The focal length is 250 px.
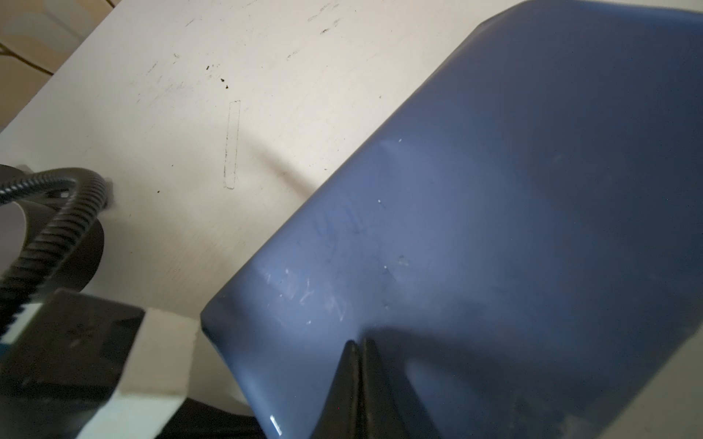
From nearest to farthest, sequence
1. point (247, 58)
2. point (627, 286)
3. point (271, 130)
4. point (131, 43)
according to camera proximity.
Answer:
point (627, 286) → point (271, 130) → point (247, 58) → point (131, 43)

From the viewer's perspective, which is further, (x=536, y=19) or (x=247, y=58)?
(x=247, y=58)

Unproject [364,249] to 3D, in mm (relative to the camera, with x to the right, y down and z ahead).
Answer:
(2, 15, 107)

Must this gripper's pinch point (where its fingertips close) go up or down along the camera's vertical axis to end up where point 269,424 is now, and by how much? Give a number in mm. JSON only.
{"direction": "down", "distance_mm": 26}

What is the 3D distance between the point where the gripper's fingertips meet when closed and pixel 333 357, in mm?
10

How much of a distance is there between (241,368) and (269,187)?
0.457ft

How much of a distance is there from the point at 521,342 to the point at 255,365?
4.06 inches

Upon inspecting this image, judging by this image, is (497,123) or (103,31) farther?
(103,31)

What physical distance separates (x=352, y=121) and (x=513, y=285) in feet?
0.553

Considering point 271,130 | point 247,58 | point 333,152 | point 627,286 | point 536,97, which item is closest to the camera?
point 627,286

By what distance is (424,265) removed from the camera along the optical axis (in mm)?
98

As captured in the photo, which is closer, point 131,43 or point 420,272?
point 420,272

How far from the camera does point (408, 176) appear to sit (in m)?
0.111

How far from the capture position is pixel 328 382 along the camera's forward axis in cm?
9.5

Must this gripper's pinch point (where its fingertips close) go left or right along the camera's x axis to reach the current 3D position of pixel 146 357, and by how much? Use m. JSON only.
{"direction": "left", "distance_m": 0.073}

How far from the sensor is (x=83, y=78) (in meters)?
0.318

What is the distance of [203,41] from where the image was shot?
0.285 m

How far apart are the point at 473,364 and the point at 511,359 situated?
0.042 ft

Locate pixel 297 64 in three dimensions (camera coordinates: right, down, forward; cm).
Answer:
(-6.1, -13.8, 24.3)

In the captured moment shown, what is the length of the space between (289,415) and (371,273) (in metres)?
0.059

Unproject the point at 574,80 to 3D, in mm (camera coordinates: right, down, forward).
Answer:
(92, -53, 104)

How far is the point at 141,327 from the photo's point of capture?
3.52 inches

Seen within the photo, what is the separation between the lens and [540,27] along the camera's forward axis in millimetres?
116

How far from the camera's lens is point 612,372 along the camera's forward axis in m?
0.080

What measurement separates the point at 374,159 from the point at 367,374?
0.082 metres

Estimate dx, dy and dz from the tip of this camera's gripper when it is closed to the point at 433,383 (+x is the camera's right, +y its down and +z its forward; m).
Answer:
(0.027, 0.006, -0.007)

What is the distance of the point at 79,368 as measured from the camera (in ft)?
0.238
